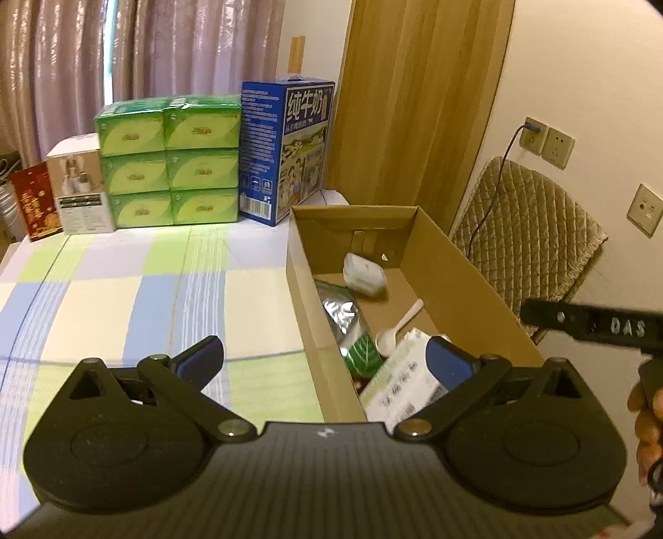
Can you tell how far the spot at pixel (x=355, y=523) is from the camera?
I'd estimate 3.6 cm.
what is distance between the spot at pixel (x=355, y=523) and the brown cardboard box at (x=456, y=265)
Estimated: 40.6 cm.
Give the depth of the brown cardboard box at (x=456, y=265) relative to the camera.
It's 40.0 cm away.
